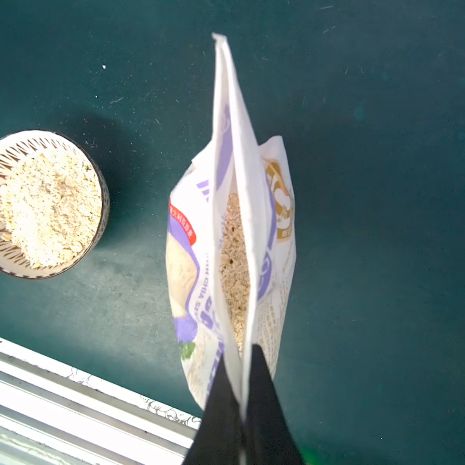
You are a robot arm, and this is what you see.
Prompt: From the tips of the fingers, how far is it to the bowl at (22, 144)?
Response: 24.7 centimeters

